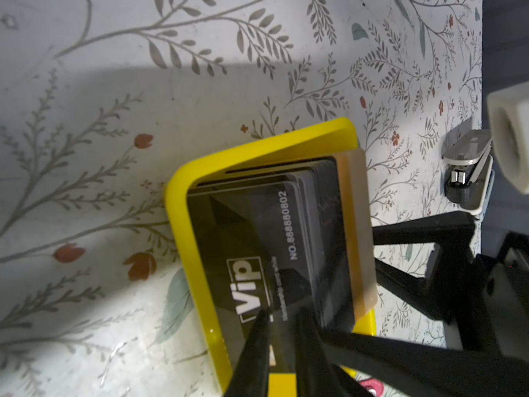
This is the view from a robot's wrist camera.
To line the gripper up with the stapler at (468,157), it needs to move 23.1 centimetres right.
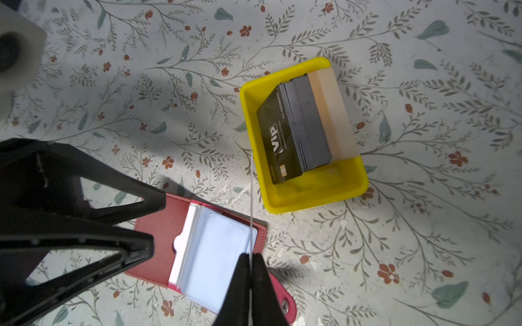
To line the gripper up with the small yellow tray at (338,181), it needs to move 9.0 centimetres right.
